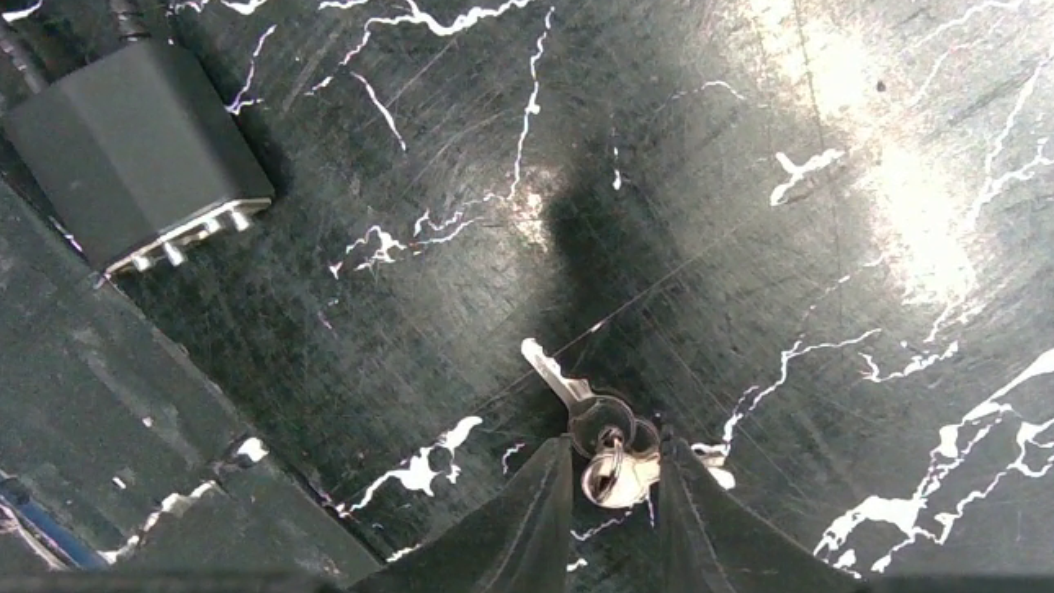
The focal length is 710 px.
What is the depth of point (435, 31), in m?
0.134
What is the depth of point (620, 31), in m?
0.132
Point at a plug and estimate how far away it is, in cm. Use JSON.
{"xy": [133, 149], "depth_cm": 12.5}
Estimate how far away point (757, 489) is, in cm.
16.4
